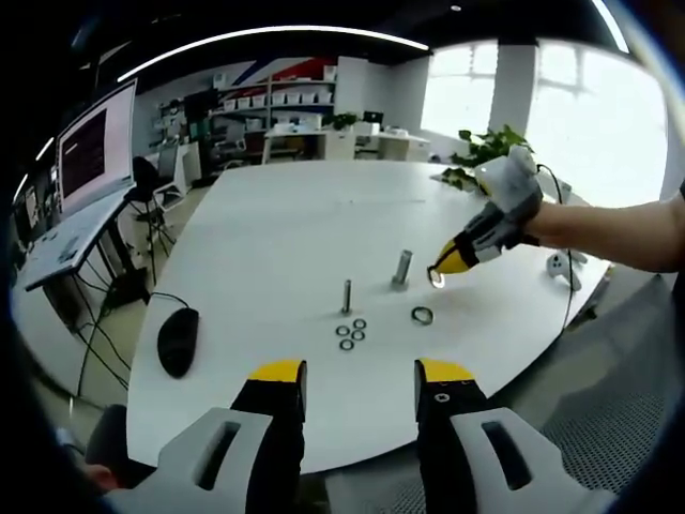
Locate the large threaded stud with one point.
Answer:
[402,268]

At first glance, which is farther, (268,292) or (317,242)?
(317,242)

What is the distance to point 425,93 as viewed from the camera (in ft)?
11.132

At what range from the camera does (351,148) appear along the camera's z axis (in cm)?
280.2

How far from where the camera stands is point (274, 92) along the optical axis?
3.795 m

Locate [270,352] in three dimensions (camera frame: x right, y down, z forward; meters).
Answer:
(-0.112, 0.120, 0.263)

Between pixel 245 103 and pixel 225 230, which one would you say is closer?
pixel 225 230

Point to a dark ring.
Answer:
(422,316)

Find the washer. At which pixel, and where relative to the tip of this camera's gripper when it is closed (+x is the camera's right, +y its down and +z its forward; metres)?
(437, 278), offset (0.126, -0.023, 0.207)

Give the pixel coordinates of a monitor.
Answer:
(96, 145)

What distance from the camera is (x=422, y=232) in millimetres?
543

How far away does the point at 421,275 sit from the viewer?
412 mm

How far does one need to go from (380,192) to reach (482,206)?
419 mm

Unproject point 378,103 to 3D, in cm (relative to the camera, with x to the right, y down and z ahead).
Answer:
(52.2, -375.7, 444.3)

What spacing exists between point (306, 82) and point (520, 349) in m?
5.628

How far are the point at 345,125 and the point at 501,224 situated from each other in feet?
11.161

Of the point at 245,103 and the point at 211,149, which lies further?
the point at 245,103

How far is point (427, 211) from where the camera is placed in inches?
25.90

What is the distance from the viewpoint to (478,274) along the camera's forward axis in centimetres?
42.4

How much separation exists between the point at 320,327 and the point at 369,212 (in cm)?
39.0

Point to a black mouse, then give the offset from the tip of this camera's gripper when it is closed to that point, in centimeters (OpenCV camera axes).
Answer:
(178,341), offset (-24.0, 5.9, 9.8)

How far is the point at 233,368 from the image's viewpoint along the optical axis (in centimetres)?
23.4

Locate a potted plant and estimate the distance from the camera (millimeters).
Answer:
(487, 150), 797 millimeters
